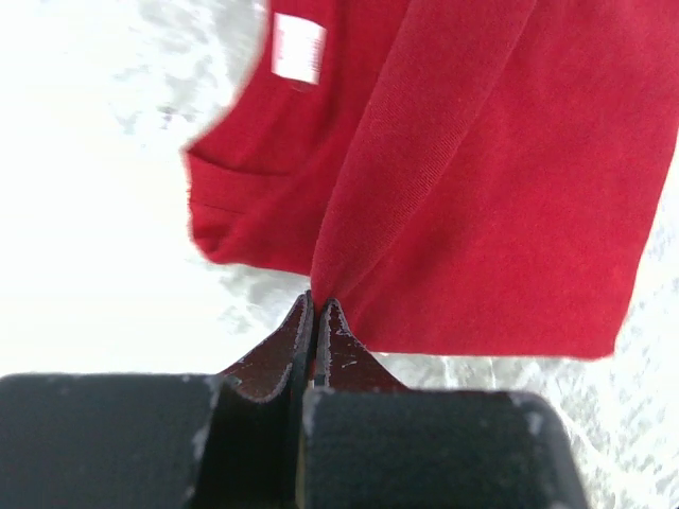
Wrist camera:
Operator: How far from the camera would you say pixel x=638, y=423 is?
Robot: The z-distance from the camera to pixel x=638, y=423 is 28.6 cm.
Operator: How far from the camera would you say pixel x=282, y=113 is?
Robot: The z-distance from the camera to pixel x=282, y=113 is 19.7 cm.
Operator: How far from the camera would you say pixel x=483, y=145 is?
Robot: The z-distance from the camera to pixel x=483, y=145 is 18.2 cm.
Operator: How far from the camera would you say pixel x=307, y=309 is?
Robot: The z-distance from the camera to pixel x=307, y=309 is 12.9 cm.
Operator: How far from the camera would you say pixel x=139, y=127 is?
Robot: The z-distance from the camera to pixel x=139, y=127 is 19.0 cm.
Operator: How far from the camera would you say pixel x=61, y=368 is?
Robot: The z-distance from the camera to pixel x=61, y=368 is 20.1 cm.
